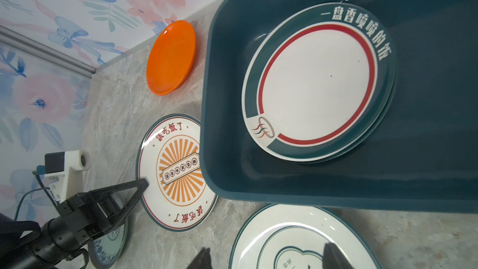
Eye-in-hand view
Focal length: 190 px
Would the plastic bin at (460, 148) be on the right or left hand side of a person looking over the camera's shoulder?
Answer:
right
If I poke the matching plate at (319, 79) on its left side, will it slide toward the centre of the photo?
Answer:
no
